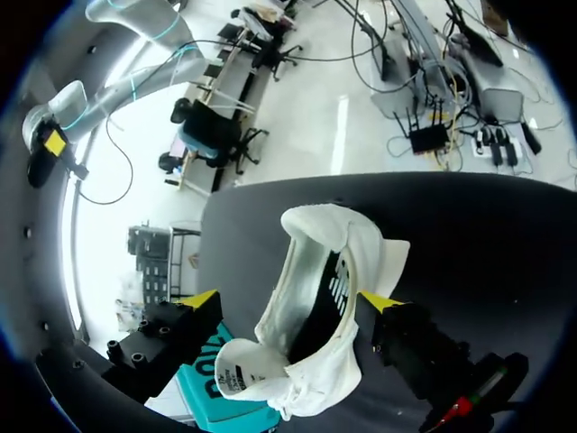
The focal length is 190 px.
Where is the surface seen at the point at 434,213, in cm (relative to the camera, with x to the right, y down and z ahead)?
(14.0, -0.8, 14.5)

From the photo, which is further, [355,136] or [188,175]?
[188,175]

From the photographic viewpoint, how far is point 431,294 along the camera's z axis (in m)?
0.13

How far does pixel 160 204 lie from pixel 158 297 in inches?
53.81

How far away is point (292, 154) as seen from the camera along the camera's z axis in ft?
5.29

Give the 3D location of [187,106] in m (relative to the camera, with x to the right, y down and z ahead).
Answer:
(-0.967, -1.087, 1.376)

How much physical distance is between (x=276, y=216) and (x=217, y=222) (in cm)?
32.5

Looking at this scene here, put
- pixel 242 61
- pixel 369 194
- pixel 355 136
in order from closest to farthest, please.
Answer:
pixel 369 194 < pixel 355 136 < pixel 242 61

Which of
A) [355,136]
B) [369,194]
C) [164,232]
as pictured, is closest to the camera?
[369,194]

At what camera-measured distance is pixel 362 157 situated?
41.46 inches

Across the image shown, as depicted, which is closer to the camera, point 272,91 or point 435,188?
point 435,188

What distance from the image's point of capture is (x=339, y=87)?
1.28m

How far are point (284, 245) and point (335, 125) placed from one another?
1270 millimetres

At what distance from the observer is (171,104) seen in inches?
86.87

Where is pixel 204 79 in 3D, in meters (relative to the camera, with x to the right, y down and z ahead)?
(-1.446, -2.414, 2.337)

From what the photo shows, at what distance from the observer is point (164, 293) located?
2136mm

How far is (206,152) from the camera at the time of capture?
183.4 centimetres

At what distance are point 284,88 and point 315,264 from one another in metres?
2.47

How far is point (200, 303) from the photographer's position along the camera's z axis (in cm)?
8.1

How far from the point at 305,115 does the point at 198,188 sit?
1.75m

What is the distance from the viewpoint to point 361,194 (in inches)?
8.46

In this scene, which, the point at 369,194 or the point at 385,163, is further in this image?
the point at 385,163

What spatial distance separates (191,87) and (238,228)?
3.29 metres
